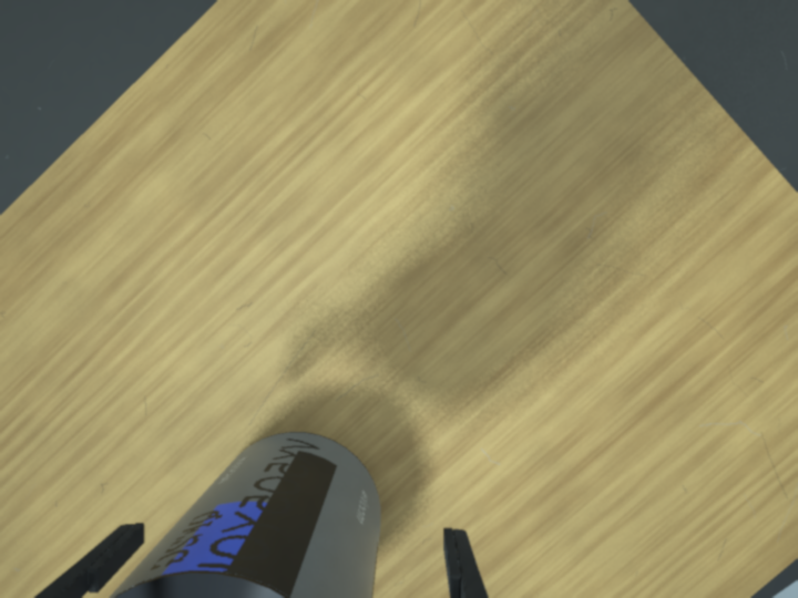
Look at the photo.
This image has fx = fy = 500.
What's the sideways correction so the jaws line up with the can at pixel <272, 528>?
left: 1.0 cm
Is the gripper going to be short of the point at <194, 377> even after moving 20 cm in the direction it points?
nope
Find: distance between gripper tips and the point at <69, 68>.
21.9 cm
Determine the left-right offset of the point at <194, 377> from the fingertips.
left: 6.6 cm
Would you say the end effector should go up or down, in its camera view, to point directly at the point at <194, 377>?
up
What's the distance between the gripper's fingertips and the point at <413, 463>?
10.5 cm
